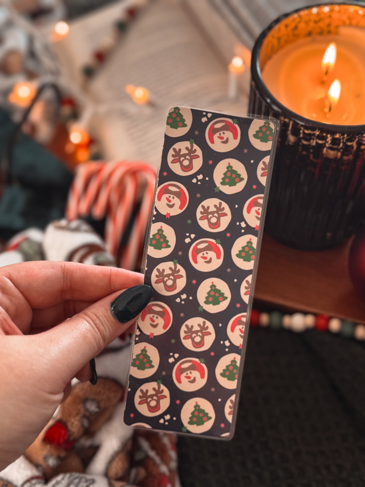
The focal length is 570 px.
Input: Say whether the christmas cookie bookmark is located less than 30 inches from the camera that shot this. Answer yes or no.
Output: Yes
Input: Say whether the wooden beaded garland at pixel (308, 324) is located less than 7 inches from the camera that shot this. Answer yes or no.
Output: No
Input: Say whether the spot at (173, 284) is located less than 4.4 inches from the camera that shot this. Answer yes or no.
Output: No
Input: Say whether the spot at (255, 199) is located less than 20 inches from the camera that shot this. Answer yes or no.
Output: Yes
Input: Say whether the spot at (275, 2) is located less than 7 inches from the camera that shot this. Answer yes or no.
Output: No
Input: Say whether the spot at (21, 141) is located less than 10 inches from the camera that shot this. Answer yes or no.
Output: No
Input: I'm wondering how far the christmas cookie bookmark at pixel (199, 272) is from the wooden beaded garland at pixel (308, 324).
Output: 4.3 inches
